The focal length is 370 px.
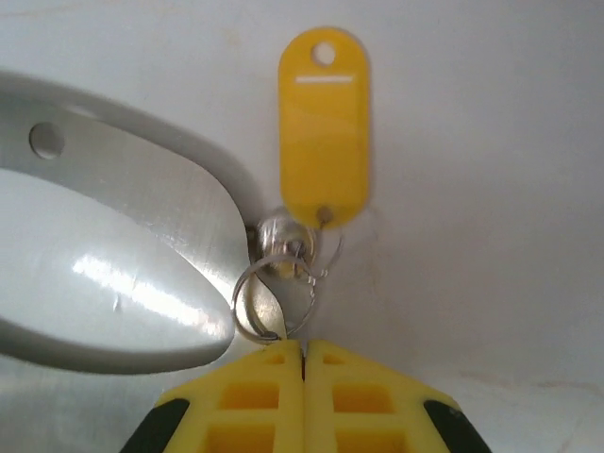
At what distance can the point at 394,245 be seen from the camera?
9.7cm

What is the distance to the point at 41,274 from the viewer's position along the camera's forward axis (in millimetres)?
105

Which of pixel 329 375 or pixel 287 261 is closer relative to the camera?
pixel 329 375

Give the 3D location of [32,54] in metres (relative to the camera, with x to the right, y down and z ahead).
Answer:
(-0.070, -0.045, 0.096)

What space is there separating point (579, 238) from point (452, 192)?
35mm

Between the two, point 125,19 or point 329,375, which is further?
point 125,19

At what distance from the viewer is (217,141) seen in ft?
0.316

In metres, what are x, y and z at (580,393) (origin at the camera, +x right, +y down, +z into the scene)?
(0.077, 0.045, 0.100)

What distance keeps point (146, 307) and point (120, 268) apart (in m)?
0.013

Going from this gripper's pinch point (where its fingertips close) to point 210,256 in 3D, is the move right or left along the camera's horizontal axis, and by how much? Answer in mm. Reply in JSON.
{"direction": "left", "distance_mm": 25}

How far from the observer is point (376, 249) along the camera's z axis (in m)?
0.098

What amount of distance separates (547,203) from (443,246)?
28 mm

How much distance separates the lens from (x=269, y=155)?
0.315ft

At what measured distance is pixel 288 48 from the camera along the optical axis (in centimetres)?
9.1

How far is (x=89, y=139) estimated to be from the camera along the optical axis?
3.68 inches

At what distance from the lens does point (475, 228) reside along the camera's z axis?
95mm

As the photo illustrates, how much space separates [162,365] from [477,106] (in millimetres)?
109

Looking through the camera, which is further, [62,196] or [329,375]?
[62,196]

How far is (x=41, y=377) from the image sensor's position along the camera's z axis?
0.106 metres

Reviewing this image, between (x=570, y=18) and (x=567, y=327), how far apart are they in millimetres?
77

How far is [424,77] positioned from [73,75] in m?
0.090

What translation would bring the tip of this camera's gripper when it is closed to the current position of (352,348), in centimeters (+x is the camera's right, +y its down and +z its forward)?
(1.3, 0.0, 0.9)

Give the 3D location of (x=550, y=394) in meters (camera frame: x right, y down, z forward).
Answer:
(0.069, 0.046, 0.101)

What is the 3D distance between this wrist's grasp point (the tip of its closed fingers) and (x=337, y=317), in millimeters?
15

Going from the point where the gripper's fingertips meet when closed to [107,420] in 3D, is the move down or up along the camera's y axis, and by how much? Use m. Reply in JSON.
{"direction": "down", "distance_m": 0.023}
